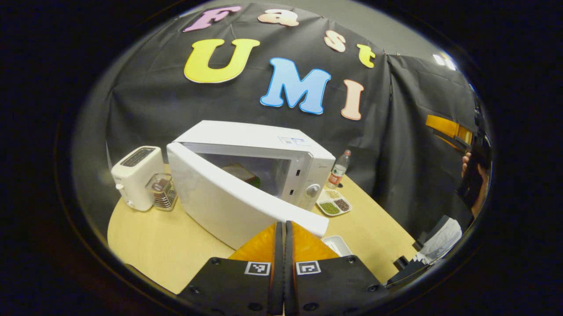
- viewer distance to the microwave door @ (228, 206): 7.3 in.
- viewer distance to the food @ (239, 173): 20.6 in.
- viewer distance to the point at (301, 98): 27.1 in.
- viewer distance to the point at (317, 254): 3.1 in.
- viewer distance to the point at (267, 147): 13.4 in.
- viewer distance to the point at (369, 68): 26.9 in.
